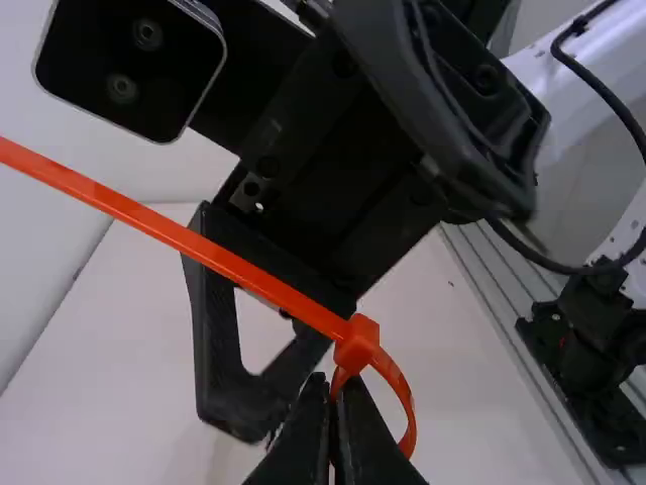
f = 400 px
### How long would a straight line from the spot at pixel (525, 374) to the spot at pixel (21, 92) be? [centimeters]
83.4 cm.

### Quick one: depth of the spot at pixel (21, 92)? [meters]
0.593 m.

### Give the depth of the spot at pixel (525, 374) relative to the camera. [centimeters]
51.7 cm.

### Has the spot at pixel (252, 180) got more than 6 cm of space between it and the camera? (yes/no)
Yes.

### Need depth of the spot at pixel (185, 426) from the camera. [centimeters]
45.6 cm.

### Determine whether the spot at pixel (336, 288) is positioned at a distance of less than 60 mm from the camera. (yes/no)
No.

